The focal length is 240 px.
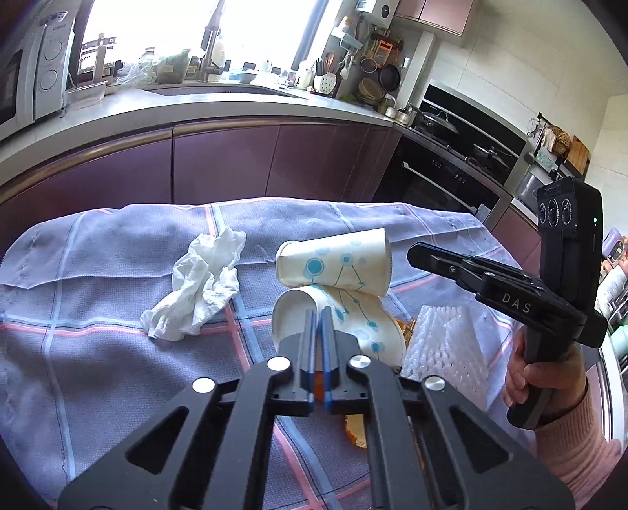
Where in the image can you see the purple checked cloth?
(98, 373)

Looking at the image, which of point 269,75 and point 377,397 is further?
point 269,75

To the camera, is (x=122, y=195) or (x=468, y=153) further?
(x=468, y=153)

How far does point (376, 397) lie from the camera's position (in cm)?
6.1

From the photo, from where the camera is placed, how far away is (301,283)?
0.538 feet

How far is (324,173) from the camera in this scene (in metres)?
1.02

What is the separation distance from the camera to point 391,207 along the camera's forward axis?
1.280 feet

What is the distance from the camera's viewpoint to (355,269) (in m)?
0.15

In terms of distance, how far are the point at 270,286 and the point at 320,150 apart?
79.6 centimetres

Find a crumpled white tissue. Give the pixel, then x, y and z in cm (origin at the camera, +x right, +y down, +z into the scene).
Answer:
(196, 290), at (-8.8, 2.7, 15.8)

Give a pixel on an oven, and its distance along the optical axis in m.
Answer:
(444,177), 1.286 m

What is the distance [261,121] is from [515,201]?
142.0 cm

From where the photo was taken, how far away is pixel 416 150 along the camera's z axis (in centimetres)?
130.4

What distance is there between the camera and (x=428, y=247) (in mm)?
170

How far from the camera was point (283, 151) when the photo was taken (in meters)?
0.71

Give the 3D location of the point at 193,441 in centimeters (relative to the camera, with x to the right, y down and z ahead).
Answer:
(-3.2, 4.9, 4.2)

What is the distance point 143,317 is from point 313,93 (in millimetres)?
1483

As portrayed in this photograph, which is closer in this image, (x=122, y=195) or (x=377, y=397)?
(x=377, y=397)

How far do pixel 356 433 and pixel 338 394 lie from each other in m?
0.09

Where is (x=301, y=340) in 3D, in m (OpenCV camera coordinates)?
(-0.007, 0.036, 0.097)
